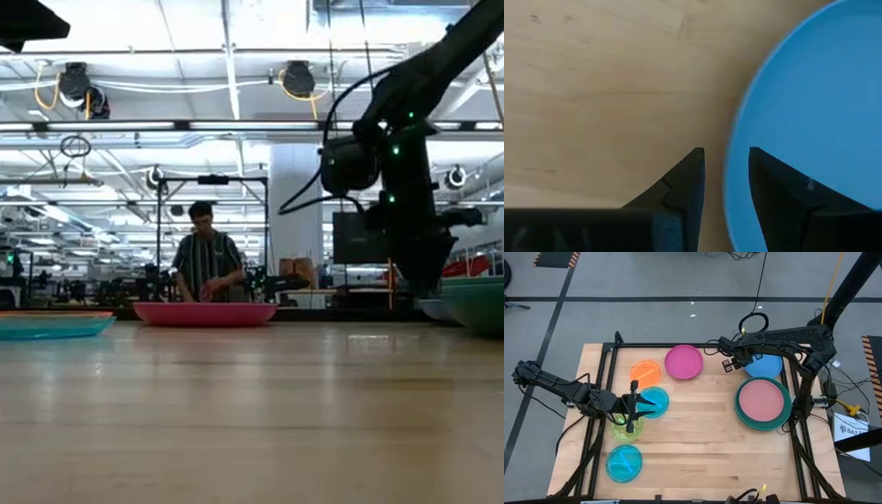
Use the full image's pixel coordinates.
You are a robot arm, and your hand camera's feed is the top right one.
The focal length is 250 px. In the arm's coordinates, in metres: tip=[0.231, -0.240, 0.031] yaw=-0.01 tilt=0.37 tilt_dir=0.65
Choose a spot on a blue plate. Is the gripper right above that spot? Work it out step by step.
Blue plate: at (839, 105)
Spot straight below the gripper: (699, 136)
Offset right in the image ≈ 0.092 m
Offset up in the image ≈ 0.017 m
Image right, in the arm's axes = (cos(yaw), sin(yaw)) = (cos(-0.01), sin(-0.01)) = (1.000, -0.010)
Image up, in the arm's axes = (-sin(yaw), cos(yaw)) = (0.010, 1.000)
Move = offset right * image right + offset up * image up = 0.092 * (1.000, -0.010) + 0.017 * (0.010, 1.000) = (0.092, 0.016) m
Goal = tip + move = (0.231, -0.240) + (0.092, 0.016) = (0.323, -0.224) m
Distance to move = sqrt(0.092^2 + 0.016^2) = 0.093 m
Lined up (within 0.02 m)? 0.093 >= 0.02, so no
